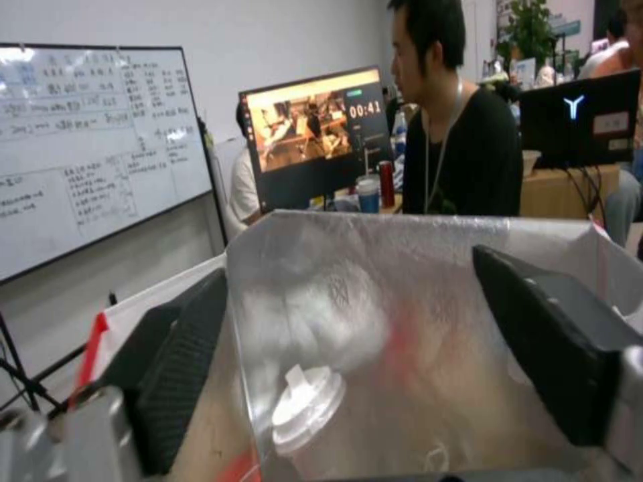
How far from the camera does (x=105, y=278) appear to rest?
2269 millimetres

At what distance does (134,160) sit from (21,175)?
61.8 cm

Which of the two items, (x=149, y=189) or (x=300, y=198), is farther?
(x=149, y=189)

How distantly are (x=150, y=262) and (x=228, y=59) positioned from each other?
1534mm

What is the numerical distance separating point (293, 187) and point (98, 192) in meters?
1.488

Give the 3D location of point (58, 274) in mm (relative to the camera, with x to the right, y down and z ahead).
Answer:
(-1631, 146, 2022)

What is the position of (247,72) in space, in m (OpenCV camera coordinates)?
(-0.706, -1.261, 3.194)

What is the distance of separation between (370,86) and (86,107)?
5.770ft

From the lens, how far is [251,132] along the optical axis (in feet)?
4.022

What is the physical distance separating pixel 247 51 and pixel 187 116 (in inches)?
37.79

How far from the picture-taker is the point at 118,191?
2.144 metres

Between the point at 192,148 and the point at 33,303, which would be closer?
the point at 33,303

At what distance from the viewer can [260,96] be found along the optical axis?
123.5cm

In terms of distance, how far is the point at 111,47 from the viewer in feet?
6.880

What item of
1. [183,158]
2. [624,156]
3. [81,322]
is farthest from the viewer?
[183,158]

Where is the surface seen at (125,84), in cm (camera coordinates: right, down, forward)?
(-130.3, -80.3, 217.7)

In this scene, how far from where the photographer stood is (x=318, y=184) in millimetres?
1326

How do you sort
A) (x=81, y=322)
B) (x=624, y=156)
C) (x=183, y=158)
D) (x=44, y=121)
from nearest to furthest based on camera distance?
1. (x=624, y=156)
2. (x=44, y=121)
3. (x=81, y=322)
4. (x=183, y=158)

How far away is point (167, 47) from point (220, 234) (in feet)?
4.216

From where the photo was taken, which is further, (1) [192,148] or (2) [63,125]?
(1) [192,148]

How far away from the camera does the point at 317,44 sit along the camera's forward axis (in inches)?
164.00

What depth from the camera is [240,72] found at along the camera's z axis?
312.1 cm

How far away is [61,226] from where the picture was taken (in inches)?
73.94
